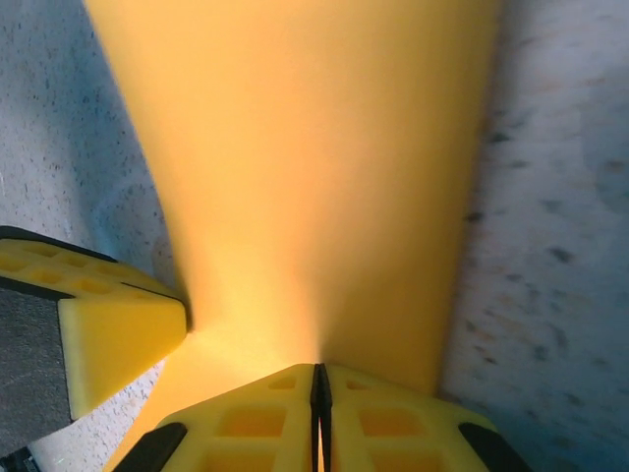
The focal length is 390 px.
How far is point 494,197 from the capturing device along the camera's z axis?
2.44 inches

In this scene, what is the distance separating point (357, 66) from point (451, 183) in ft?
0.089

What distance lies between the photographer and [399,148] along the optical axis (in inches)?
2.67

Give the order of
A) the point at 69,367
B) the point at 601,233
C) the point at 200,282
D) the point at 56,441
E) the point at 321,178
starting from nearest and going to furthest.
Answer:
the point at 601,233 < the point at 321,178 < the point at 69,367 < the point at 200,282 < the point at 56,441

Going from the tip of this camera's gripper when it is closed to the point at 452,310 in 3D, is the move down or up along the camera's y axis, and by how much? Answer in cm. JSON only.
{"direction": "up", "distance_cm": 2.2}

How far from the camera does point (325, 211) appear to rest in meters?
0.082

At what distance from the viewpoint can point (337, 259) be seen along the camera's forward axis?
0.082m

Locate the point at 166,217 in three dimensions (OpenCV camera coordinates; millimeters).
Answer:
(-51, -8, 130)

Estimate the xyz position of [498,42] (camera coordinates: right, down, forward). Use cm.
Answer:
(2.7, -3.0, 5.7)

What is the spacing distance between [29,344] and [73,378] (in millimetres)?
14

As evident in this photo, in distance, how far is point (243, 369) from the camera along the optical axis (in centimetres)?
11.6

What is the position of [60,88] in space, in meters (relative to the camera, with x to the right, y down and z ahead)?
(-0.114, -0.068, 0.170)

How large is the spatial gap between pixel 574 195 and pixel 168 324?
0.115 metres

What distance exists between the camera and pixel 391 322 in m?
0.077

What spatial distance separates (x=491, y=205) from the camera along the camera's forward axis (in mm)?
62

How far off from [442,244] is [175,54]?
0.295 feet

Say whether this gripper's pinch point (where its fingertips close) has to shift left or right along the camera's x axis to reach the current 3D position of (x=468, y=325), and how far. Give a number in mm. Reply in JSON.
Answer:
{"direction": "right", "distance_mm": 26}

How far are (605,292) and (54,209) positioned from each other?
0.239m

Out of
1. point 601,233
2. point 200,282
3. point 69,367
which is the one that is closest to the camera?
point 601,233

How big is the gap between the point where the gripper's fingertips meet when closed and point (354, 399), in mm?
23

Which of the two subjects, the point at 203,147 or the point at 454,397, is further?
the point at 203,147

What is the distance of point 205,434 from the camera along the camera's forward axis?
61mm

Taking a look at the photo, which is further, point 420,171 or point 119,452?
point 119,452

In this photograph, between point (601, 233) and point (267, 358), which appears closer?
point (601, 233)

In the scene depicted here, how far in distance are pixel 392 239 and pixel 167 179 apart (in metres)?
0.083

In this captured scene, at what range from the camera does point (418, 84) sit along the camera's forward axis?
0.208 ft

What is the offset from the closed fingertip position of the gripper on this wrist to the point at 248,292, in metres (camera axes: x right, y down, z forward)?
(-0.020, -0.020, 0.013)
